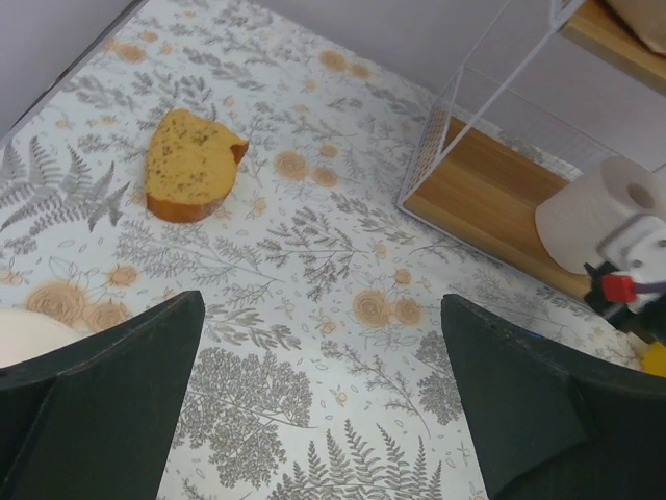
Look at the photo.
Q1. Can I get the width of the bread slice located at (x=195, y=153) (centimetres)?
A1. 8.3

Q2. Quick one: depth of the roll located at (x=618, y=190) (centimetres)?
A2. 44.3

